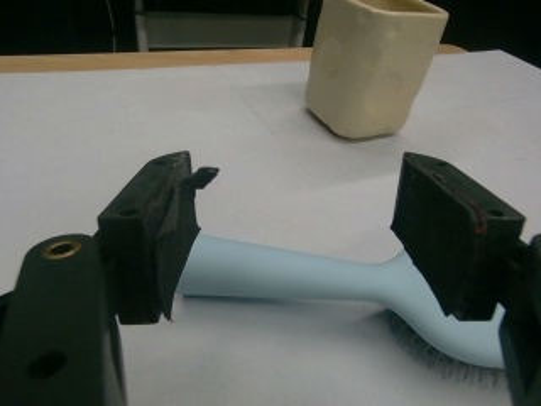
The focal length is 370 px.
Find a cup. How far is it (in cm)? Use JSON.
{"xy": [377, 38], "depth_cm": 26.4}
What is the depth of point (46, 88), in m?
0.32
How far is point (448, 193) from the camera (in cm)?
8.7
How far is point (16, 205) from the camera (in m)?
0.22
